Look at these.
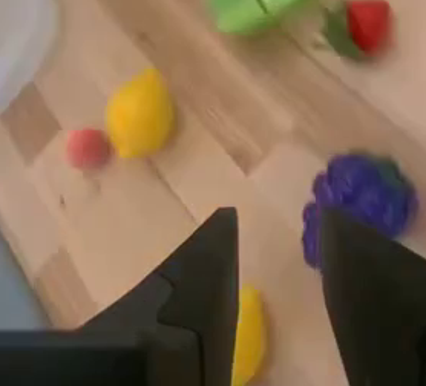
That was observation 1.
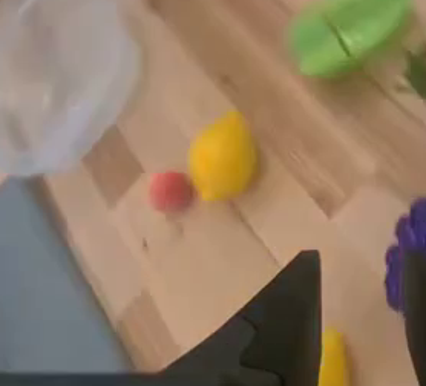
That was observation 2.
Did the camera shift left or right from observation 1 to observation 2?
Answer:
left
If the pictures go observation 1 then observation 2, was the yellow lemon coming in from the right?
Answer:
no
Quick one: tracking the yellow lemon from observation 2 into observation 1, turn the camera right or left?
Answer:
left
